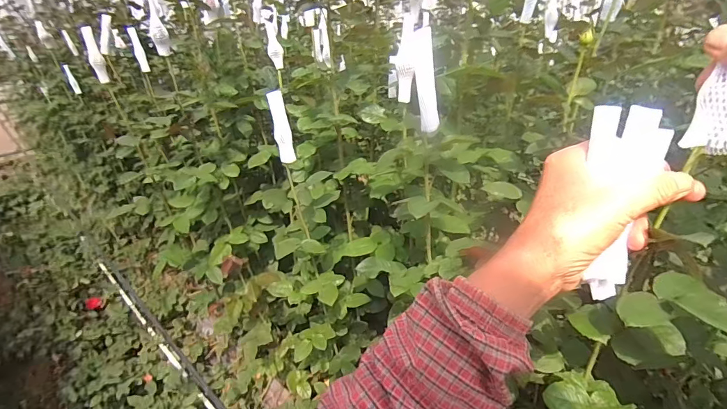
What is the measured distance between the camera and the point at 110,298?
1.765 meters

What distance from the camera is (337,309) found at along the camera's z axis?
0.763 meters

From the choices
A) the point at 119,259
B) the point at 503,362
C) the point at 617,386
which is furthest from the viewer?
the point at 119,259

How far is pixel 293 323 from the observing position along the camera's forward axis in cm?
108.7

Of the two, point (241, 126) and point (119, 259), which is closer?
point (241, 126)

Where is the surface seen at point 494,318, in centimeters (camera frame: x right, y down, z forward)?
(8.9, 7.8, 26.9)

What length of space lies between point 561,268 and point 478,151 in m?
0.414

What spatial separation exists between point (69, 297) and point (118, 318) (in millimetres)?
368

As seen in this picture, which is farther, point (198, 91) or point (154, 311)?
point (154, 311)

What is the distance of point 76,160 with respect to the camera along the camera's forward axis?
6.613ft

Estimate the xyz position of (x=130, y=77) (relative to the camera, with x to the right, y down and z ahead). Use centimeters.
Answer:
(-66.7, -36.4, 112.6)

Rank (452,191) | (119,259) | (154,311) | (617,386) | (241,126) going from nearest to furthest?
1. (617,386)
2. (452,191)
3. (241,126)
4. (154,311)
5. (119,259)

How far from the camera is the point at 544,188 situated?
287mm

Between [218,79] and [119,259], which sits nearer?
[218,79]

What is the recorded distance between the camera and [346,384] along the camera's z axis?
0.303 meters

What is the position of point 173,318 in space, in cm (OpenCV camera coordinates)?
(-77.2, 46.4, 159.3)

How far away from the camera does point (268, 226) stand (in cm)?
104.3

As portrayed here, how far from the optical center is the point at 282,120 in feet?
1.792

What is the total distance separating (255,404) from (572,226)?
1335 millimetres

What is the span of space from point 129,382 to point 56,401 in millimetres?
1115

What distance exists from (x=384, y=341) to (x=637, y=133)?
0.785 ft

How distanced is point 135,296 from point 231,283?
0.950 metres

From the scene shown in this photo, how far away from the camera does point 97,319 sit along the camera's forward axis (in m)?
1.794
